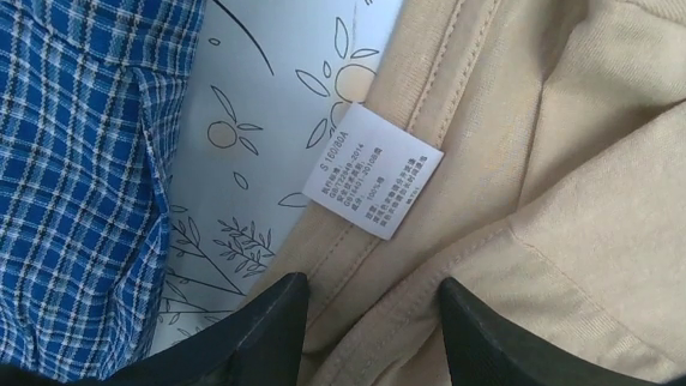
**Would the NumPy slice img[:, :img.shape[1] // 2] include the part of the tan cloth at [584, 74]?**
No.

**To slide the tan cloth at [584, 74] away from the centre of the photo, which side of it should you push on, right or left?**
Left.

